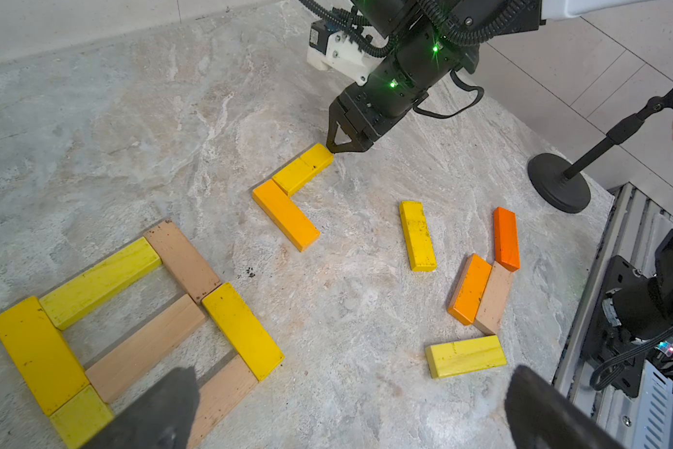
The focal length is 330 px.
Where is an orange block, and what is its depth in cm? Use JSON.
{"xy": [473, 279], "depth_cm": 40.6}
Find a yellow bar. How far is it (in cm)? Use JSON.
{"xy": [32, 340], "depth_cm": 25.7}
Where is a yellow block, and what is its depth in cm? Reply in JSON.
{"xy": [71, 302], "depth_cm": 27.9}
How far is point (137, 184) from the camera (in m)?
0.361
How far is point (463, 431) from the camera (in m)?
0.324
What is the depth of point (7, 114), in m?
0.361
